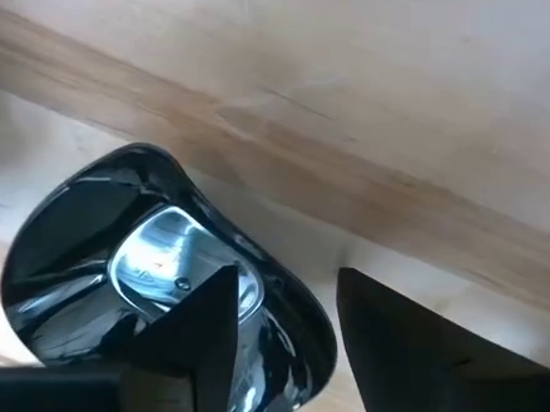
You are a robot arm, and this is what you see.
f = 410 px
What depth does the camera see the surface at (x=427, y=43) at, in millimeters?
It's roughly 78 mm from the lens.
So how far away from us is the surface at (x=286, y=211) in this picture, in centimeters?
It's roughly 10.6 cm from the lens.
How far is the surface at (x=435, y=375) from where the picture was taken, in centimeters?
Somewhere near 6.2 cm.
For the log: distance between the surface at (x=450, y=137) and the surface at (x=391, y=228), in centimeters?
They're about 2.7 cm apart.
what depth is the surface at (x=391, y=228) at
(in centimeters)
Looks like 10.4 cm.
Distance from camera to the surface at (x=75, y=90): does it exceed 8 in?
no
